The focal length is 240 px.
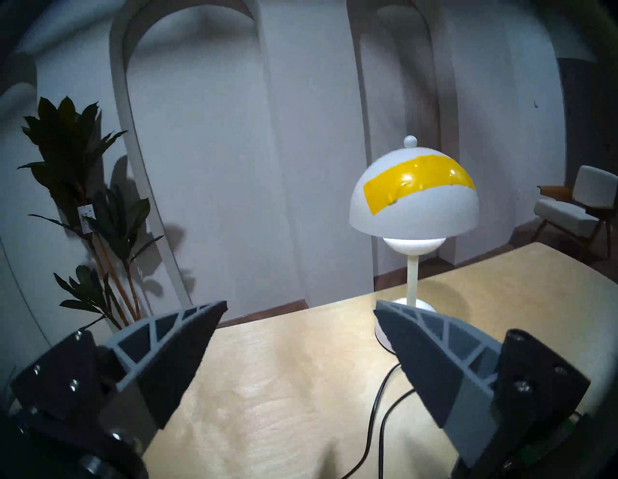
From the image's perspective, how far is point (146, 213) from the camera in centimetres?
107.1

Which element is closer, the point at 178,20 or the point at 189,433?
the point at 189,433

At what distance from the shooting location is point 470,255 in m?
2.011

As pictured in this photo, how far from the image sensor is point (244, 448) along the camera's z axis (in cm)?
25.8

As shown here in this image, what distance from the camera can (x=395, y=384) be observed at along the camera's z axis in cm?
31.6

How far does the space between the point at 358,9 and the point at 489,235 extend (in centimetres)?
218.0

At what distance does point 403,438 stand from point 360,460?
0.192ft

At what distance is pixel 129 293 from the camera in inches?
46.98

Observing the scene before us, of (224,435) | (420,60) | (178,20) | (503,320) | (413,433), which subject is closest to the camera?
(413,433)

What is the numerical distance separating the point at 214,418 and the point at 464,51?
7.791 ft

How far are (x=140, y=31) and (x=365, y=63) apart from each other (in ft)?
4.654

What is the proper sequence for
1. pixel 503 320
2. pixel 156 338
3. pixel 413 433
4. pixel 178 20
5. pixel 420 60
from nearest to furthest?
pixel 156 338, pixel 413 433, pixel 503 320, pixel 178 20, pixel 420 60

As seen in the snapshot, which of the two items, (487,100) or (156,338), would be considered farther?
(487,100)

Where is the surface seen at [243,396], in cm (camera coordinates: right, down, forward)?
(-9.4, 24.3, 33.4)

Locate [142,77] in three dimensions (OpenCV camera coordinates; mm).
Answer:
(-919, -901, 1107)

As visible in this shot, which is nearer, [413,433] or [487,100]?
[413,433]

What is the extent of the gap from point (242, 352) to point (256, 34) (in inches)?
63.73

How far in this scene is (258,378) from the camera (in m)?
0.361

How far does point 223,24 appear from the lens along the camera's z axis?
1138 mm

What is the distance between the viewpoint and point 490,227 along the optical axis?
1.996 m

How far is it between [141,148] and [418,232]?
1532 mm

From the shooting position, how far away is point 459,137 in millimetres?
1597

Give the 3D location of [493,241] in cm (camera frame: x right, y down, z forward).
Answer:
(182.6, 3.5, 207.7)
